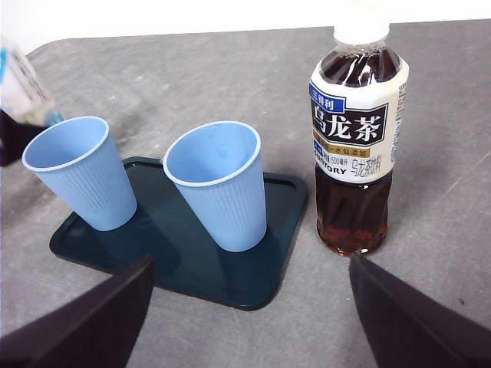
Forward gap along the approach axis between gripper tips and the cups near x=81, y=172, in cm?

19.7 centimetres

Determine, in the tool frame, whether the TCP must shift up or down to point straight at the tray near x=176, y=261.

Down

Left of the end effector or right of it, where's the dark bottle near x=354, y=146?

Right

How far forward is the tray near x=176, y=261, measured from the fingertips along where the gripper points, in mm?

184 millimetres

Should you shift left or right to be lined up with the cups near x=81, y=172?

Left

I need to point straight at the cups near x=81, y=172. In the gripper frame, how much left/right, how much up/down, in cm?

15.6 centimetres left, 3.5 centimetres down

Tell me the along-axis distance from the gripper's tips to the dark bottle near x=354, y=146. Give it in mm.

109 millimetres

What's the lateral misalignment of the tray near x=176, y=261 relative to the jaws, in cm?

7.4 centimetres left

